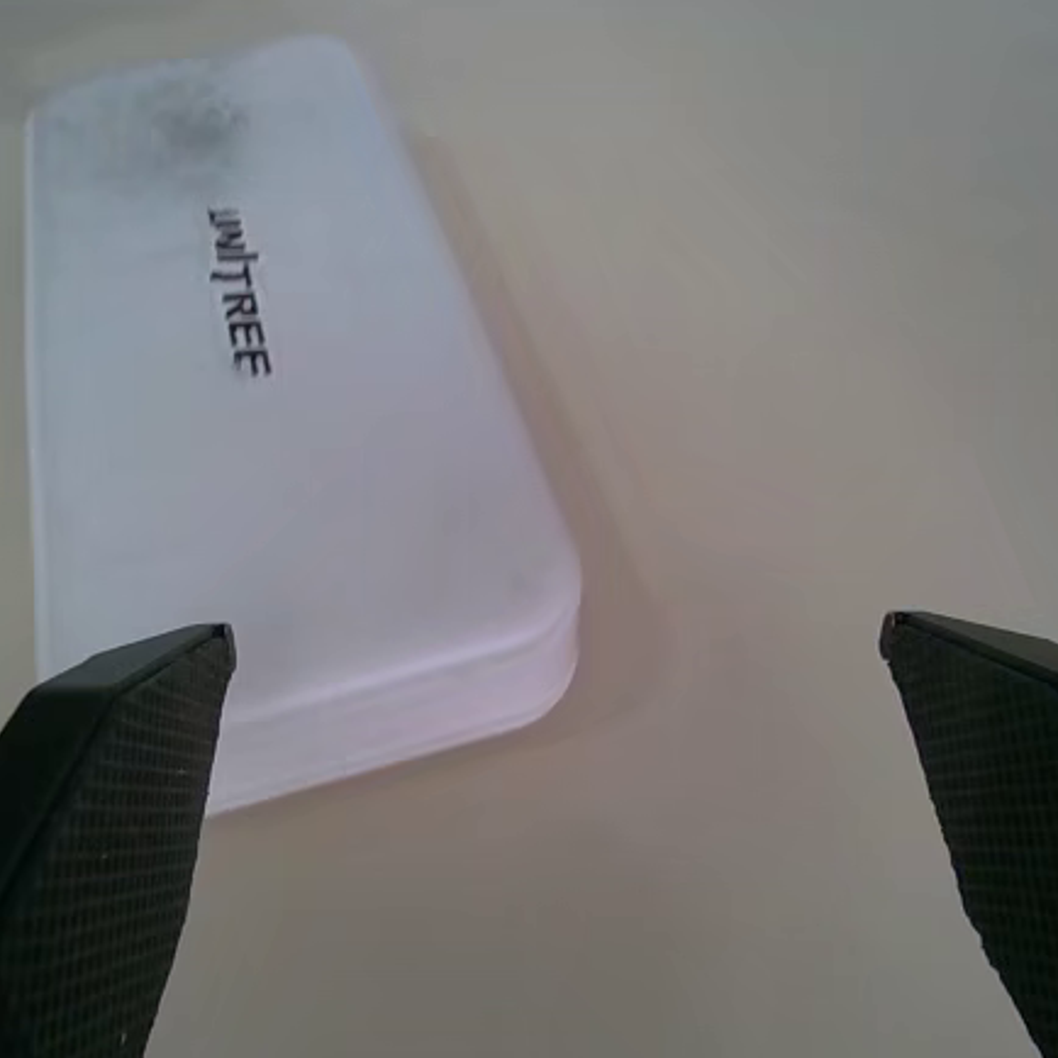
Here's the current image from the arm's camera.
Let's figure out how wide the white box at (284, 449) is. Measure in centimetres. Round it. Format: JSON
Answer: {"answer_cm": 8}
